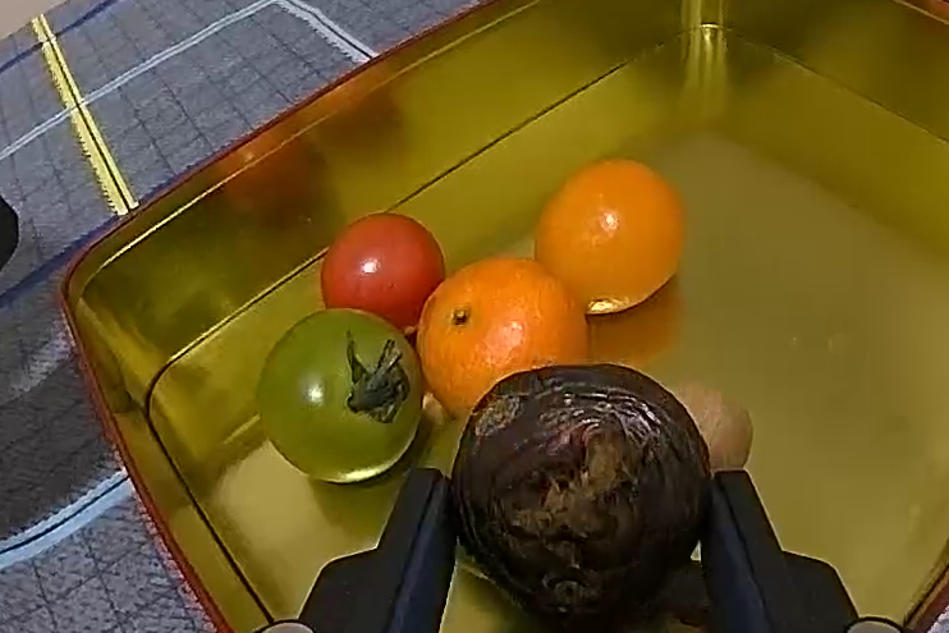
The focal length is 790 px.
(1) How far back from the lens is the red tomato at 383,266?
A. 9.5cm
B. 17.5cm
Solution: B
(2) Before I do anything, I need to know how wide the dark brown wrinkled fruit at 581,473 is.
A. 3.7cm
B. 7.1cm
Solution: A
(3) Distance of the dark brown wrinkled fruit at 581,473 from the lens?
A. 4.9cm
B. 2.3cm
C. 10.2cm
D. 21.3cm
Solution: C
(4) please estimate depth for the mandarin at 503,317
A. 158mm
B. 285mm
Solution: A
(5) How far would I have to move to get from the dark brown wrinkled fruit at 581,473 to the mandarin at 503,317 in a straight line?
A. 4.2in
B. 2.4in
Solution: B
